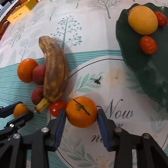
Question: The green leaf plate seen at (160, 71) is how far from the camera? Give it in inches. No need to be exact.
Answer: About 4 inches

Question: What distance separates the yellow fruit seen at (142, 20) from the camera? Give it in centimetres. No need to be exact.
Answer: About 10 centimetres

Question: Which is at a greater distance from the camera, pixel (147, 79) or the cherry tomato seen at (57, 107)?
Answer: The cherry tomato seen at (57, 107)

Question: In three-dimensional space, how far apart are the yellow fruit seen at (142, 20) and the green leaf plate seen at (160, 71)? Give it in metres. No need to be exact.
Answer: About 0.08 metres

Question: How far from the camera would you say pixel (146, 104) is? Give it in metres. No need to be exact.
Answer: About 0.12 metres

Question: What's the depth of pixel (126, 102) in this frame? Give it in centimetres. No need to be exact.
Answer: About 12 centimetres

